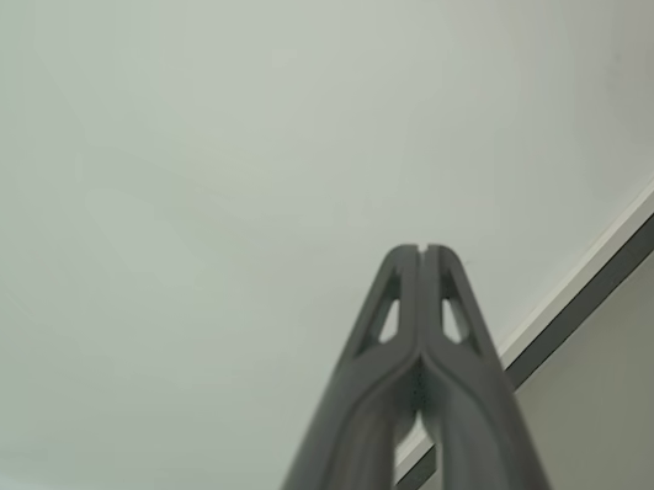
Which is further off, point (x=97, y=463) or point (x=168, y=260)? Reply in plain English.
The more distant is point (x=97, y=463).
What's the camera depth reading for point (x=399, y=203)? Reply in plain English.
Approximately 70.0 cm.
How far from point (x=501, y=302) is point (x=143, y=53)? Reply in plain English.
Best guess: 50.7 cm.
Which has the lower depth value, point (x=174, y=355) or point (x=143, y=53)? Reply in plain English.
That's point (x=143, y=53).
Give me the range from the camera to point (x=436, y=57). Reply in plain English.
Its depth is about 60.2 cm.
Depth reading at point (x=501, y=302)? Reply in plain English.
I'd estimate 77.1 cm.
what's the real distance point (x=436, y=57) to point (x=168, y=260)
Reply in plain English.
Best guess: 39.8 cm.
